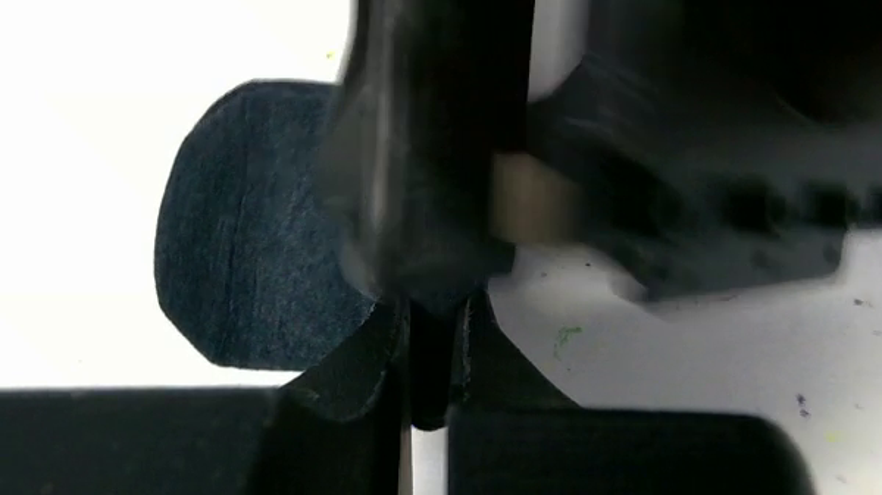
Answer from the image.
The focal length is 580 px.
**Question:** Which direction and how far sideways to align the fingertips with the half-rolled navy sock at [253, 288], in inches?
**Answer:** left by 2.2 inches

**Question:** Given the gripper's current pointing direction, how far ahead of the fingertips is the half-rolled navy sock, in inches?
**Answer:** around 0.3 inches

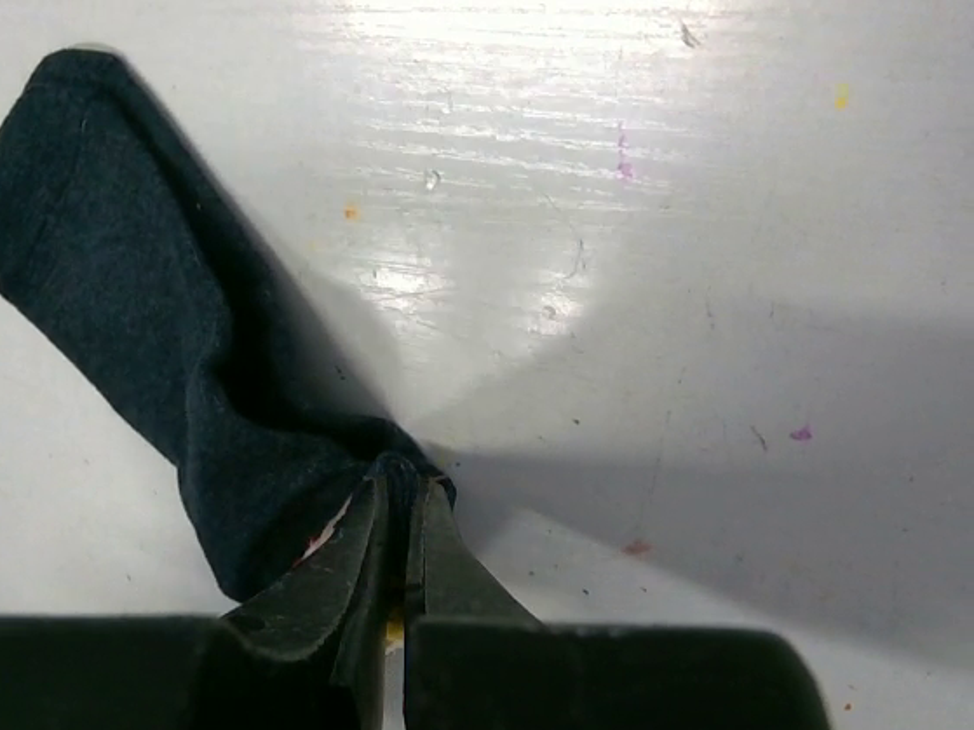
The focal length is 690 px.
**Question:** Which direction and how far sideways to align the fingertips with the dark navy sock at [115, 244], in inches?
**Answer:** left by 3.0 inches

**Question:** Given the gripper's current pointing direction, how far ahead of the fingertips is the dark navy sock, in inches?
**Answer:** around 2.5 inches

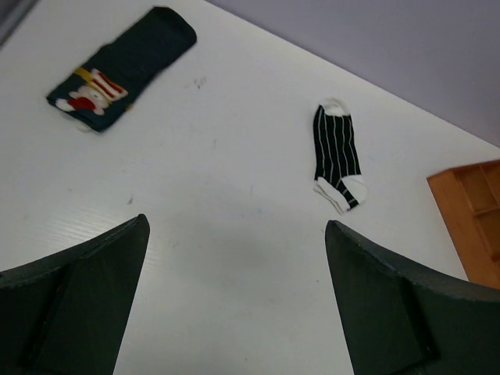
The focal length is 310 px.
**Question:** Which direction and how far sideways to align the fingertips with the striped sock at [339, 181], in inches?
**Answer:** right by 5.9 inches

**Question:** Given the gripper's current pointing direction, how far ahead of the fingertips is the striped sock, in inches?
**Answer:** around 9.7 inches

